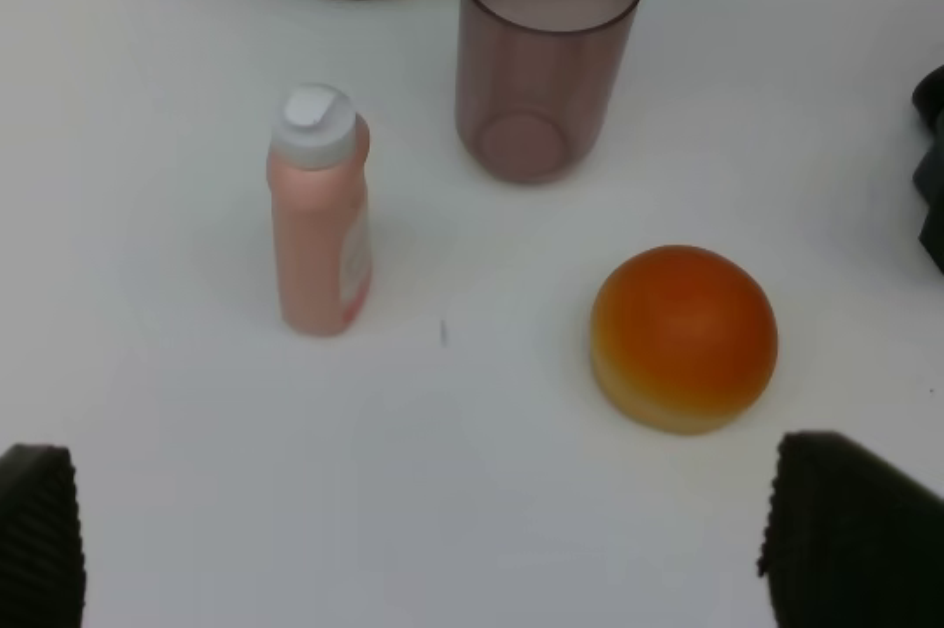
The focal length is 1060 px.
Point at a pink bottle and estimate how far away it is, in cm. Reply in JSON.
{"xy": [319, 139], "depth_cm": 33.1}
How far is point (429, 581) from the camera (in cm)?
36.2
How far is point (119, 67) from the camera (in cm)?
50.0
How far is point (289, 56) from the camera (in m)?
0.51
